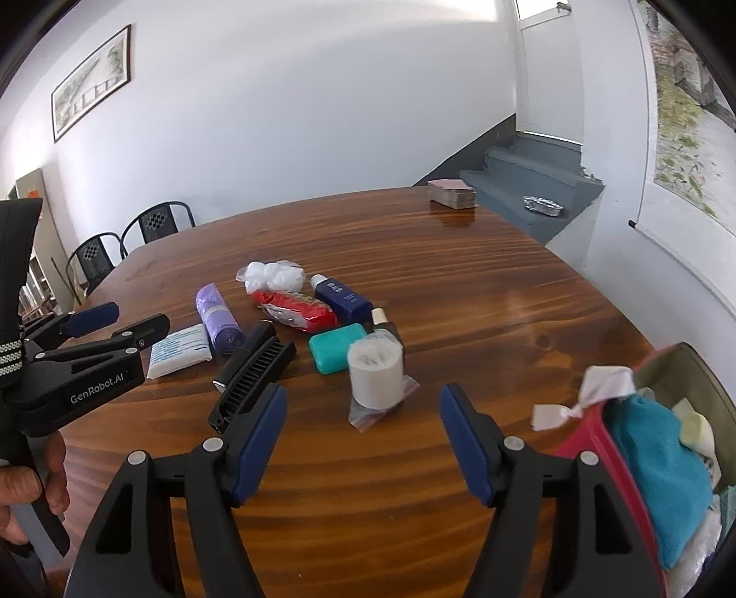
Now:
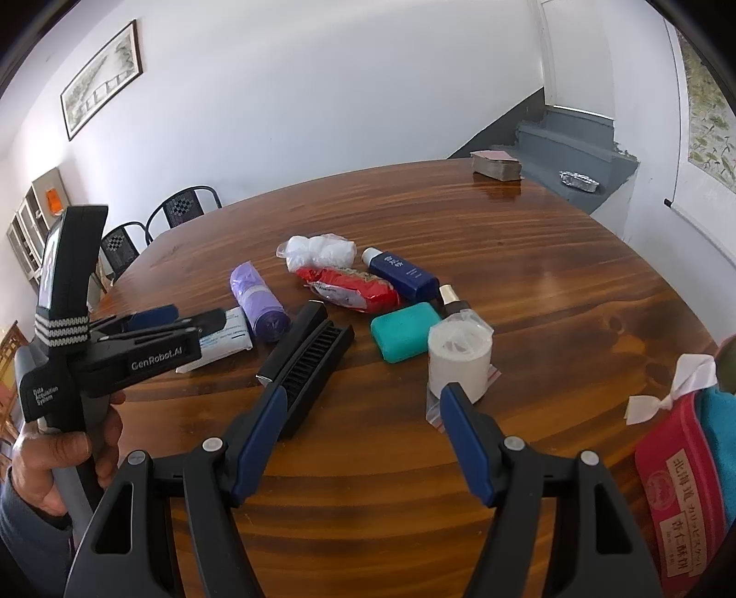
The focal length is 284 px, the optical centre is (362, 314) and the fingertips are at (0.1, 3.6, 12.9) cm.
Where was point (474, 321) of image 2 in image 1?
[388, 338]
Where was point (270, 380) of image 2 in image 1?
[224, 386]
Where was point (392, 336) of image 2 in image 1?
[326, 352]
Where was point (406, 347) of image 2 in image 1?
[338, 361]
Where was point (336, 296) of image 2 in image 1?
[283, 316]
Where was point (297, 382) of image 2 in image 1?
[245, 388]
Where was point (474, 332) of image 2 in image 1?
[386, 347]
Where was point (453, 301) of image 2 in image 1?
[382, 322]
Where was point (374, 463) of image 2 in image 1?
[304, 455]
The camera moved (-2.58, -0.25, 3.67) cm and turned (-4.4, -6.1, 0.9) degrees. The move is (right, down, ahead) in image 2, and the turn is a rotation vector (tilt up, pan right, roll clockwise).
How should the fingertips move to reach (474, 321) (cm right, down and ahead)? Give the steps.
In image 1: (388, 338)
Lens distortion: too large to triangulate
Estimated depth ≈ 15.2 cm
Right of the camera ≈ 6.4 cm
Down from the camera ≈ 0.4 cm
From the fingertips = (right, down, depth) - fingertips = (6.4, 0.4, 15.2) - (0.1, 3.6, 12.9) = (6.3, -3.2, 2.3) cm
Would closing now pinch that exact spot? no
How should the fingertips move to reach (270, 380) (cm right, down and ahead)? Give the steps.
In image 1: (224, 386)
Lens distortion: too large to triangulate
Estimated depth ≈ 18.7 cm
Right of the camera ≈ -6.4 cm
Down from the camera ≈ 4.6 cm
From the fingertips = (right, down, depth) - fingertips = (-6.4, 4.6, 18.7) - (0.1, 3.6, 12.9) = (-6.5, 1.0, 5.8) cm
Would closing now pinch that exact spot? no
